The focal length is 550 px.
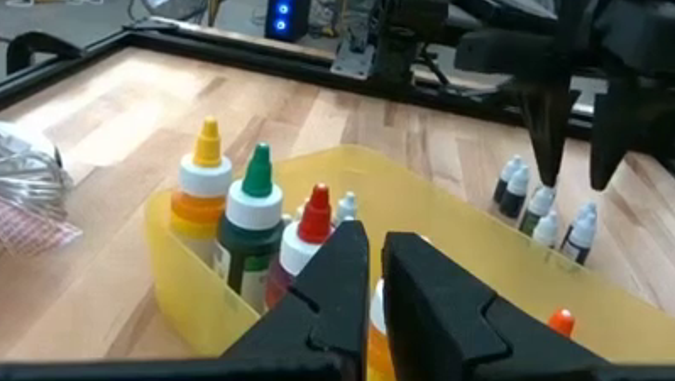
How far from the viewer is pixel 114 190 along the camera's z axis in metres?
0.462

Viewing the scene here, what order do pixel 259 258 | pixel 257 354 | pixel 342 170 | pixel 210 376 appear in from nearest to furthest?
pixel 210 376 < pixel 257 354 < pixel 259 258 < pixel 342 170

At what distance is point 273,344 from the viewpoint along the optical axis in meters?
0.061

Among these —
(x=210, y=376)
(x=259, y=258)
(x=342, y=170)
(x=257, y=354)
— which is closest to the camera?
(x=210, y=376)

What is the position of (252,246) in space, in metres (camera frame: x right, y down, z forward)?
(-0.044, 0.029, 0.287)

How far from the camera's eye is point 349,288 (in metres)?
0.076

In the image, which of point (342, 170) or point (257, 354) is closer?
point (257, 354)

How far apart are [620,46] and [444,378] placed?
0.995 feet

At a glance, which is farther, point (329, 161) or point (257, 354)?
point (329, 161)

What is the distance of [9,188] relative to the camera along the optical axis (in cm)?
35.8

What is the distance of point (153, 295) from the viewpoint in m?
0.372

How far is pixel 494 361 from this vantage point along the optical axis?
0.059m

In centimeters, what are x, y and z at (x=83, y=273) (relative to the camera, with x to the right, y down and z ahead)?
(-17.2, 5.6, 37.2)

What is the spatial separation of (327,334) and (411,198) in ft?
1.101

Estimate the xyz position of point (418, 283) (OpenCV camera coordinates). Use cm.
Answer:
(1.2, 1.3, 7.9)

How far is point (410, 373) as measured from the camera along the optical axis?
0.083m

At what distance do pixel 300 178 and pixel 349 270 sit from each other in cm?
31.5

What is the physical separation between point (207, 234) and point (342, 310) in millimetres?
254

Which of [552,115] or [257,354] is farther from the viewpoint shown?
[552,115]

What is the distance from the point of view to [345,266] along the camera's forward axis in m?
0.084

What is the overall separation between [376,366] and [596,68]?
23.3cm

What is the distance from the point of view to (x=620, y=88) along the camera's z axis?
0.341 m
